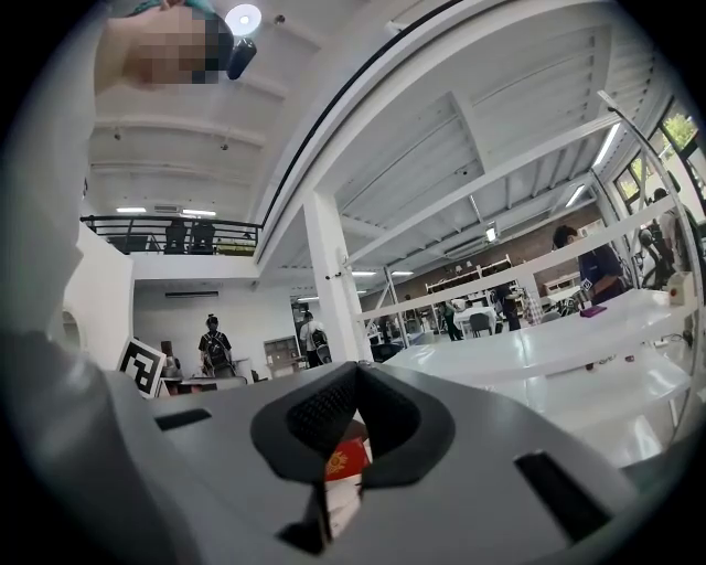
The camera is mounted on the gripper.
closer one? the spot at pixel (334, 309) / the spot at pixel (270, 315)
spot at pixel (334, 309)
From where the camera sits, does the spot at pixel (385, 241) lie nearer than the spot at pixel (410, 182)? True or false?
true
How do the spot at pixel (430, 184) and the spot at pixel (397, 171) compare, which is closer to the camera?
spot at pixel (397, 171)
For this image, is the spot at pixel (297, 192) less than 300 cm away from the camera? True or false?
true
Could you work out the distance between the spot at pixel (410, 182) and the spot at pixel (334, 309)? I need it in cm. A rough figure will do.
187
